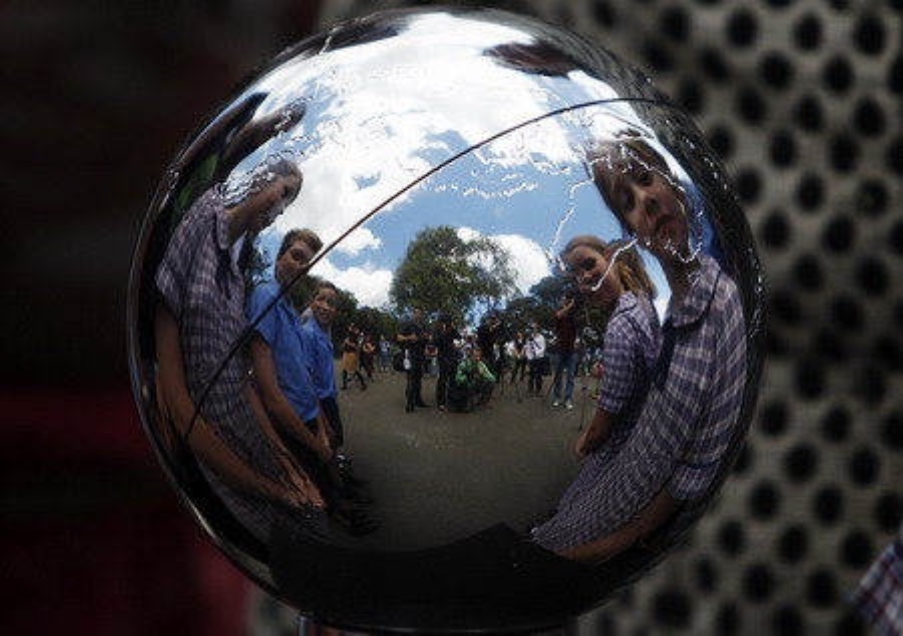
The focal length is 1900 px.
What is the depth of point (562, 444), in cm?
88.6
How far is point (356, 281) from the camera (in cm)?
87.2
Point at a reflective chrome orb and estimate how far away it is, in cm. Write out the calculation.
Location: (502, 315)
Edge pixels: (141, 412), (749, 231)
Size in pixels = sqrt((749 - 141)^2 + (412 - 231)^2) = 634 px
Actual size ≈ 30.0 cm
Depth = focal length * actual size / size in pixels = 1900 * 30.0 / 634 = 89.9 cm
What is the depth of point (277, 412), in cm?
88.6
